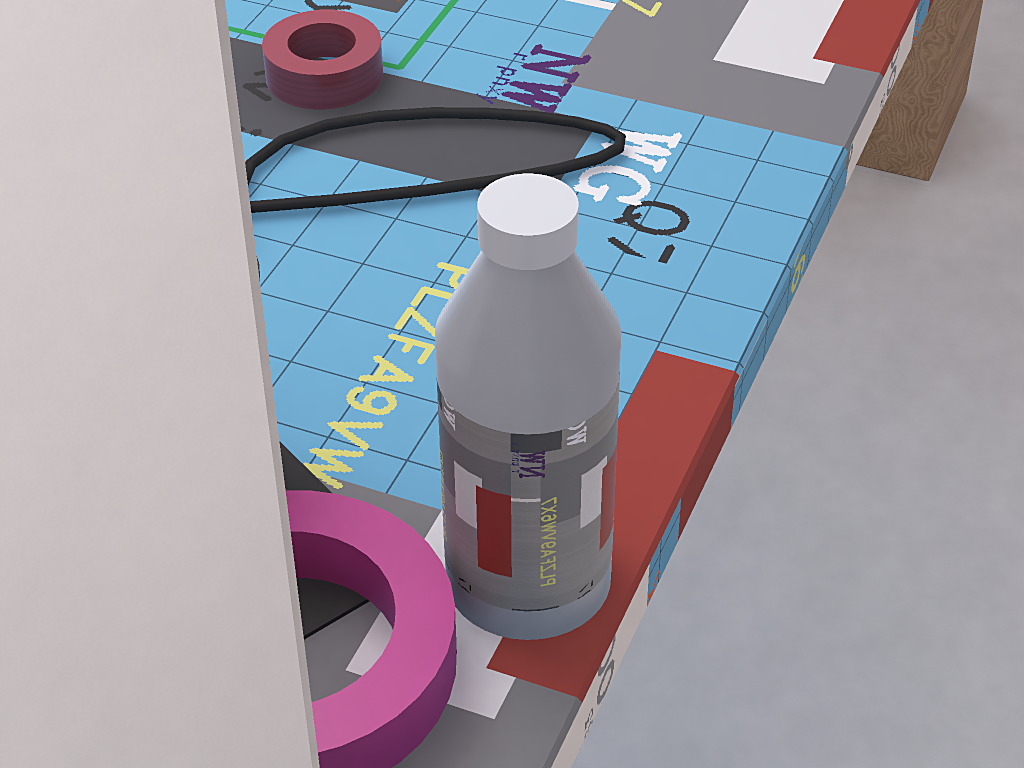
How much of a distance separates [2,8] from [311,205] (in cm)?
56.1

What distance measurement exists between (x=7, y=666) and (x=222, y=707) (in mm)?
61

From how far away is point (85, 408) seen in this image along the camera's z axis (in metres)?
0.33

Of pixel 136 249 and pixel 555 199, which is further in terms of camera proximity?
pixel 555 199

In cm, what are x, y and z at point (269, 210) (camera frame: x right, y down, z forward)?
(-10.4, -7.5, 83.4)

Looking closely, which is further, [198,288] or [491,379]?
[491,379]

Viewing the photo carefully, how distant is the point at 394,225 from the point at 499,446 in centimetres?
25.0

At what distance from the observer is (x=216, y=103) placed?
0.31 m

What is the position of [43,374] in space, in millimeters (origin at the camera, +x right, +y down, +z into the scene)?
(-77, -2, 317)

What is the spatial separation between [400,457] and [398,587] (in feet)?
0.30

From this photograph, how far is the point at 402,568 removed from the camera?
0.65 metres

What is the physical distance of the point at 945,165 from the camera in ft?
7.01

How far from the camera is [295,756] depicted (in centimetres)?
42.7

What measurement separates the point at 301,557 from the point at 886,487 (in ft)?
3.87

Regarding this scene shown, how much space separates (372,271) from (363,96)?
0.13m

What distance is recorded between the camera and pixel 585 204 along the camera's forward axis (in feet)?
2.76

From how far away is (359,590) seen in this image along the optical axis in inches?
26.58

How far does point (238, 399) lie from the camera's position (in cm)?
35.2

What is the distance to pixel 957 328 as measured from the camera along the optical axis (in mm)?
1938

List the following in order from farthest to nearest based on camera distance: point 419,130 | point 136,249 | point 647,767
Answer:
point 647,767 → point 419,130 → point 136,249

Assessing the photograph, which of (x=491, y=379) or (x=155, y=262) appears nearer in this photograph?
(x=155, y=262)

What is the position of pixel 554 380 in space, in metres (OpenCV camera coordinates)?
(0.013, -0.001, 0.585)

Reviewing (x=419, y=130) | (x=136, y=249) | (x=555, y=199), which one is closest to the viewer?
(x=136, y=249)
